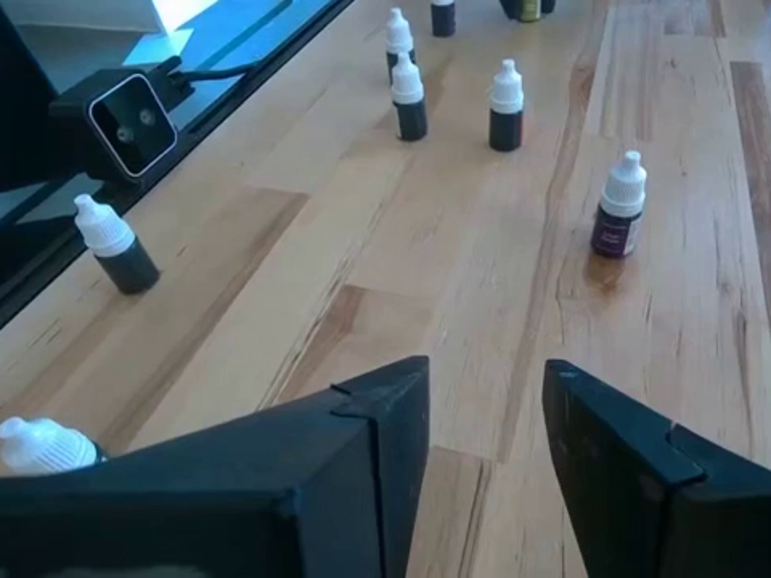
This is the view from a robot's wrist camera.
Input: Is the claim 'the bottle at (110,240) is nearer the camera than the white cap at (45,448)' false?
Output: yes
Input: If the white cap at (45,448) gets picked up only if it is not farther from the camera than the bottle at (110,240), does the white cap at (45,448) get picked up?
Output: yes
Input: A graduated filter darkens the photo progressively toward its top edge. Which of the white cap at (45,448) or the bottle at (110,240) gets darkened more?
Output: the bottle
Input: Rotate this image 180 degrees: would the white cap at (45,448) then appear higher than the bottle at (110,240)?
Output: yes
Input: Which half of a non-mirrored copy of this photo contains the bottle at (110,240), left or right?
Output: left
